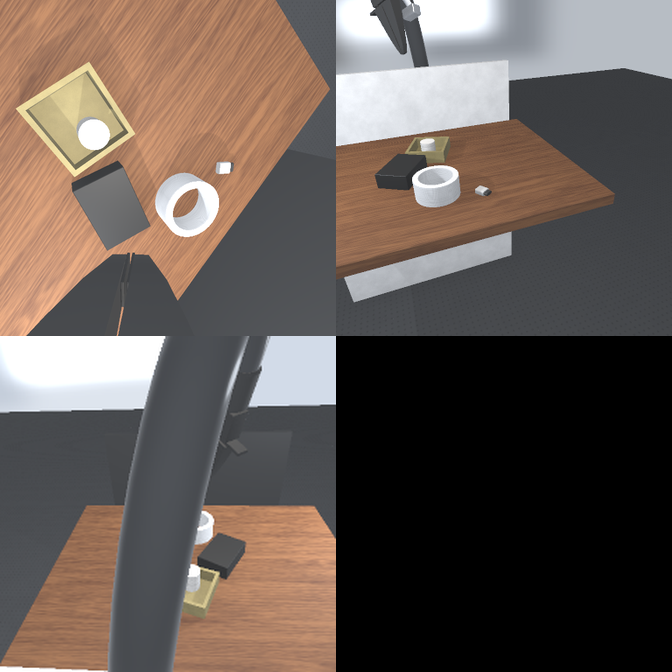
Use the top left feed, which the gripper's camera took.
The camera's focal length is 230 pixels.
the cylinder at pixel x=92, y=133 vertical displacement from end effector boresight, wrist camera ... Up by 36 mm
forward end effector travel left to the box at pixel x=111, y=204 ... 242 mm
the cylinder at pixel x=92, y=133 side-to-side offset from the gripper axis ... Left by 73 mm
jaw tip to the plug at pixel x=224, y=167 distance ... 370 mm
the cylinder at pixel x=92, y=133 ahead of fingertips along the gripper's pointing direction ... 215 mm
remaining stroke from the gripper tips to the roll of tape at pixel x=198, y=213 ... 323 mm
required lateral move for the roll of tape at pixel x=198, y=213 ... Right
